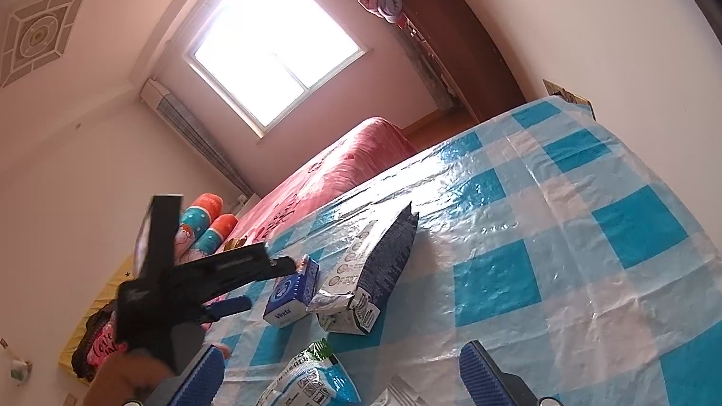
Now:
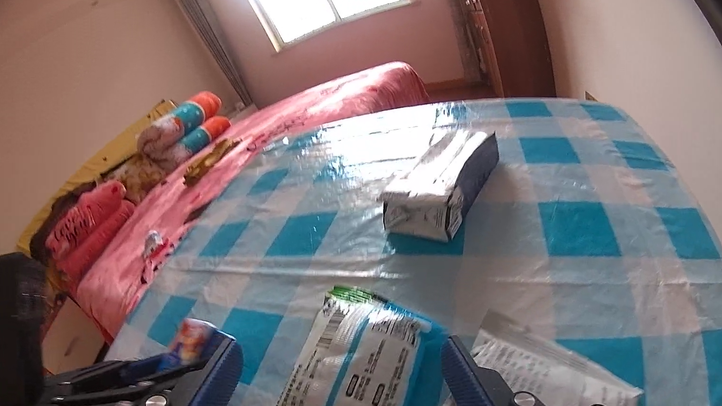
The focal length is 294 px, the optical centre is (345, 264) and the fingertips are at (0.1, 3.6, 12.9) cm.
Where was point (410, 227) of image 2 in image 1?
[338, 327]
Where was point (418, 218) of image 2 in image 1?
[340, 320]
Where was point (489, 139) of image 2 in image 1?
[400, 216]
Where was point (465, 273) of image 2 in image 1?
[380, 361]
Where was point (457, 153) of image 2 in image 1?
[368, 244]
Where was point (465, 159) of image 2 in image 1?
[369, 253]
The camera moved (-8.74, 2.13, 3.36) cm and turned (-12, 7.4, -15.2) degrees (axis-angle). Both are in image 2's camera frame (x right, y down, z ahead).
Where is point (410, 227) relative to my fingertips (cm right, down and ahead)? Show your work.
Same point in image 1: (338, 327)
Lens distortion: small
Corrected for the turn = (338, 327) rotated by (12, -7.4, 15.2) degrees = (292, 257)
Parallax in x = 292 - 410 = -118 px
Pixels from centre = 292 - 345 = -53 px
Depth = (focal length * move right - pixels from centre * move ahead) / parallax = (294 * (-8.74) - (-53) * 3.36) / (-118) = (-2569.56 - (-178.08)) / (-118) = -2391.48 / (-118) = 20.3 cm
Right of the camera ~ 4.7 cm
Down from the camera ~ -2.6 cm
From the fingertips = (right, down, depth) - fingertips = (4.7, -2.6, 20.3) - (0.1, 3.6, 12.9) = (4.6, -6.2, 7.4) cm
Would the fingertips close on that exact spot? no
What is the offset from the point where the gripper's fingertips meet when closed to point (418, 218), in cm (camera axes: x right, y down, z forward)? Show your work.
Same point in image 1: (340, 320)
Lens distortion: small
Corrected for the turn = (340, 320) rotated by (12, -7.4, 15.2) degrees = (296, 250)
Parallax in x = 296 - 418 = -122 px
Pixels from centre = 296 - 345 = -49 px
Depth = (focal length * move right - pixels from centre * move ahead) / parallax = (294 * (-8.74) - (-49) * 3.36) / (-122) = (-2569.56 - (-164.64)) / (-122) = -2404.92 / (-122) = 19.7 cm
Right of the camera ~ 5.1 cm
Down from the camera ~ -3.2 cm
From the fingertips = (right, down, depth) - fingertips = (5.1, -3.2, 19.7) - (0.1, 3.6, 12.9) = (5.0, -6.8, 6.8) cm
Would the fingertips close on that exact spot? no
